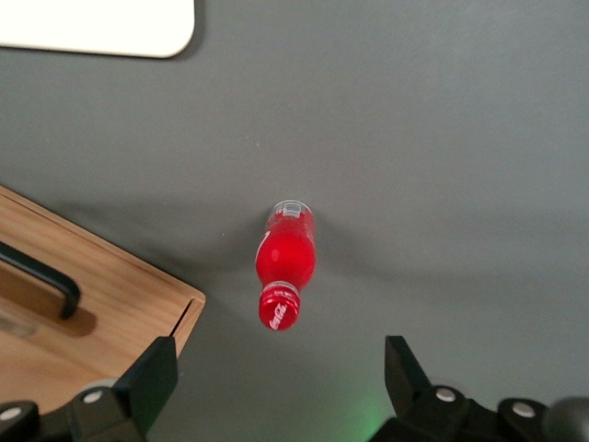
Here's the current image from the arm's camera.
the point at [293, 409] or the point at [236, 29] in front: the point at [236, 29]
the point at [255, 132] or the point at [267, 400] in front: the point at [255, 132]
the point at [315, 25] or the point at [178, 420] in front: the point at [315, 25]
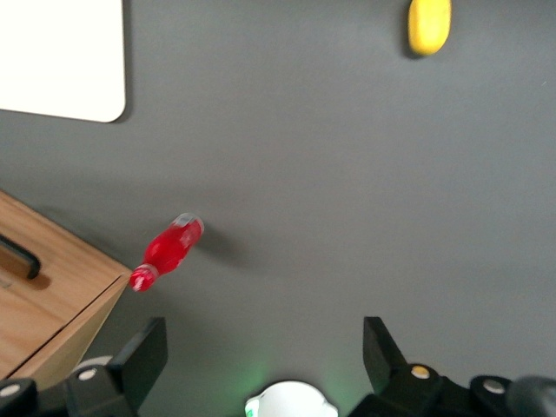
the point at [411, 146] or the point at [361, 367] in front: the point at [411, 146]
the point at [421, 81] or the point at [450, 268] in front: the point at [421, 81]
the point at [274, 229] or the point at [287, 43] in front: the point at [287, 43]
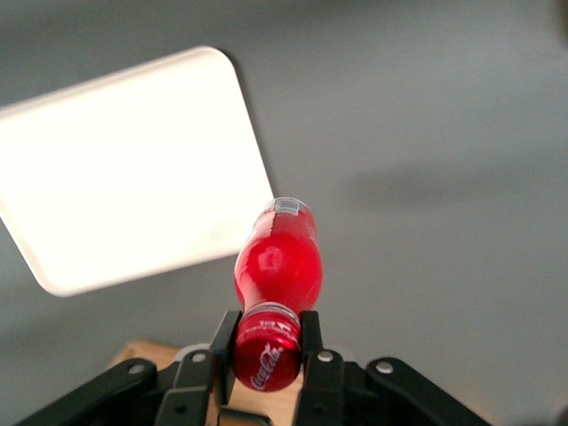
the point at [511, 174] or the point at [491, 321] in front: the point at [511, 174]
